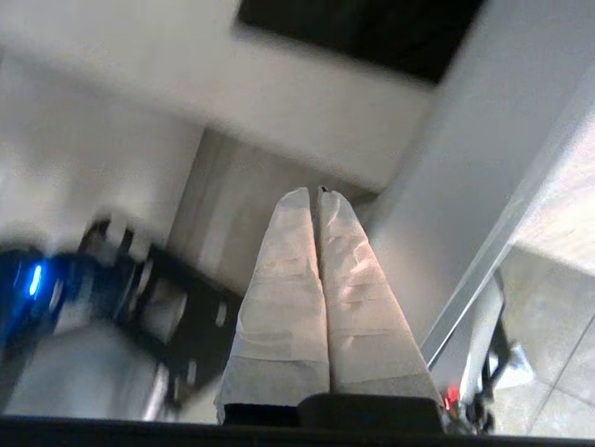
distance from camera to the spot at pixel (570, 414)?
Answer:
1056mm
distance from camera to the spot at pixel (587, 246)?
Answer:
329mm
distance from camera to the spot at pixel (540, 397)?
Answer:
1082mm
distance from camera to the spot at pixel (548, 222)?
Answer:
336mm
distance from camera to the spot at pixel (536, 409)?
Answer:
1092mm
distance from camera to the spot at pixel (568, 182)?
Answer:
329mm
